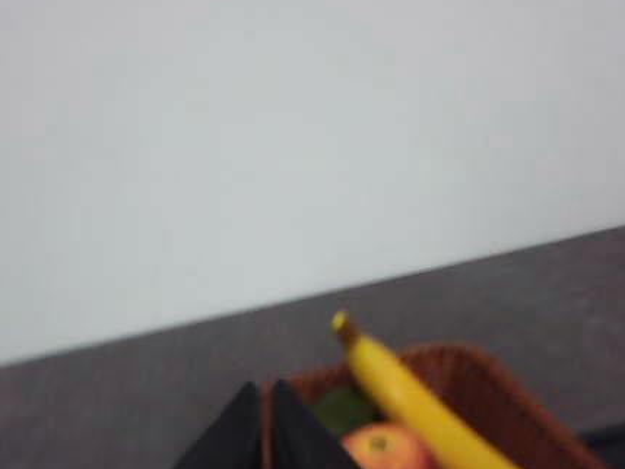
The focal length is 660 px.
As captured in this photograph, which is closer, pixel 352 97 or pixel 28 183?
pixel 28 183

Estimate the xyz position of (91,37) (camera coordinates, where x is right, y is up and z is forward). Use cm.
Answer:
(-22.1, 19.8, 65.5)

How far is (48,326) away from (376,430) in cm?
46.8

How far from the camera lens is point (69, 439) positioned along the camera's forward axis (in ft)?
1.939

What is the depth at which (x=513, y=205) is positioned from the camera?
849 mm

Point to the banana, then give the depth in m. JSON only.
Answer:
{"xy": [446, 439], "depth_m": 0.443}

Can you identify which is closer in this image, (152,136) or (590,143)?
(152,136)

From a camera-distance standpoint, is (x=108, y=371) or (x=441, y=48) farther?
(x=441, y=48)

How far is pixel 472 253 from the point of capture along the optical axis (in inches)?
33.72

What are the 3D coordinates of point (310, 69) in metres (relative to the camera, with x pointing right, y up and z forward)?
(-0.003, 0.180, 0.725)

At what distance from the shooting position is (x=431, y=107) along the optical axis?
2.547ft

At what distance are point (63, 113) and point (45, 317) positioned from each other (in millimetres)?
235

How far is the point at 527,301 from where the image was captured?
73.4 centimetres

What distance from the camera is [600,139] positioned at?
33.48 inches

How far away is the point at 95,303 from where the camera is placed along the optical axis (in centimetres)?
74.7

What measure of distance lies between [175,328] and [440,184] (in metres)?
0.360

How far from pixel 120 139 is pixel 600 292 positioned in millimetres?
537

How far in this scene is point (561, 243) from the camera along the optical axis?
875mm
